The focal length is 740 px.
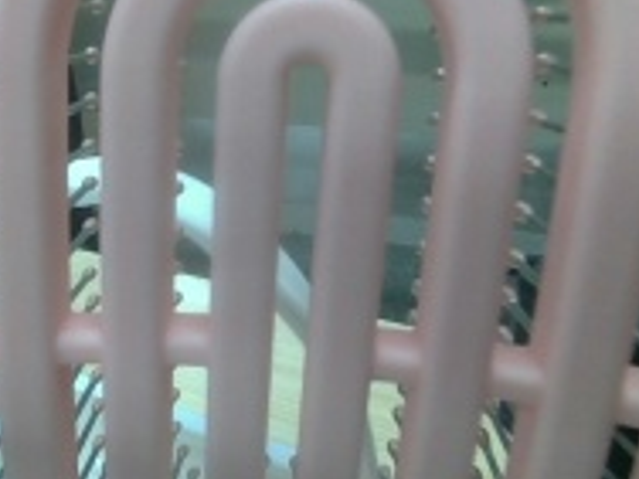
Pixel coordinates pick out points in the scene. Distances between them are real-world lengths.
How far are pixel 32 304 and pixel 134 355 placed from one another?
1.1cm

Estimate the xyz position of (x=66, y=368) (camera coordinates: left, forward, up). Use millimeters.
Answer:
(24, 66, -12)

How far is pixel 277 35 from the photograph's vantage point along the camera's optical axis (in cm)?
6.4

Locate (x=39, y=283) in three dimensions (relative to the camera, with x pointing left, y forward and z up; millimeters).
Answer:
(26, 64, -4)

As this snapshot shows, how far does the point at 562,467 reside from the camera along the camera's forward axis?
70 millimetres

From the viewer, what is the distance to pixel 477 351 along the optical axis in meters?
0.068

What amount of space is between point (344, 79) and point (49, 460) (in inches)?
1.74

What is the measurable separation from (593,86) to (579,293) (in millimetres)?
17

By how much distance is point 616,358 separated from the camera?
0.068m

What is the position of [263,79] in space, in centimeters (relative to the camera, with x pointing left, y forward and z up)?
(0.5, 6.4, 1.4)

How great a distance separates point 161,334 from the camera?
0.065 metres

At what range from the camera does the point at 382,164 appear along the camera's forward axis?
67mm

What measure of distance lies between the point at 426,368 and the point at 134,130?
0.033 m

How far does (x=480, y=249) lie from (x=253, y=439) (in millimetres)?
26

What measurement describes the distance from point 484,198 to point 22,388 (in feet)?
0.146

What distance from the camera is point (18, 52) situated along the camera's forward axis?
0.061 metres

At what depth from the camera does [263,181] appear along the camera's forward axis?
0.213 ft

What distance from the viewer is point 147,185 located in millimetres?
63
